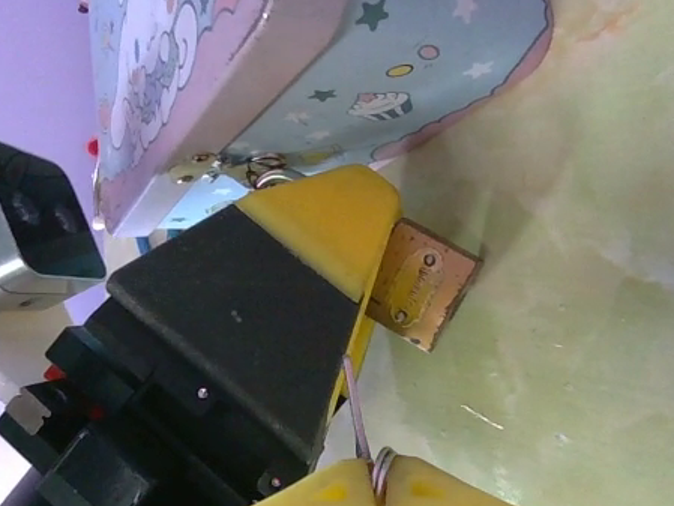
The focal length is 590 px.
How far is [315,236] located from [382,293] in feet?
0.140

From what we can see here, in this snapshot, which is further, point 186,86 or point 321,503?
point 186,86

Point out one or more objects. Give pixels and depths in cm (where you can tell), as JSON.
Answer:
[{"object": "key", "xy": [358, 419]}, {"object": "brass padlock", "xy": [425, 286], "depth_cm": 16.3}]

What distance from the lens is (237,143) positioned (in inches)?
6.38

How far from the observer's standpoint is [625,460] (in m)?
0.125

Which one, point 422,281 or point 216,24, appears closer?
point 216,24

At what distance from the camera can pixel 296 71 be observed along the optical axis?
0.127 meters

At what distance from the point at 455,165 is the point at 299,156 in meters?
0.047

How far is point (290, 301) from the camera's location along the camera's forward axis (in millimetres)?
126

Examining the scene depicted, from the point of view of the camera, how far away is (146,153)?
18.4cm

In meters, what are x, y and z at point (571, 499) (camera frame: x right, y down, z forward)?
(0.057, 0.060, 0.137)

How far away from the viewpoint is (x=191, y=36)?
0.470ft

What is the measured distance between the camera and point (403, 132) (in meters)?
0.173

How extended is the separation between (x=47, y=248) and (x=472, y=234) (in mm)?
120

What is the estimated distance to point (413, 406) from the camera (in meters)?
0.191

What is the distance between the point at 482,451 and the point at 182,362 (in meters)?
0.090

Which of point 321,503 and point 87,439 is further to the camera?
point 87,439

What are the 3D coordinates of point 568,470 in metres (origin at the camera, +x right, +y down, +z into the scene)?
(0.056, 0.053, 0.138)
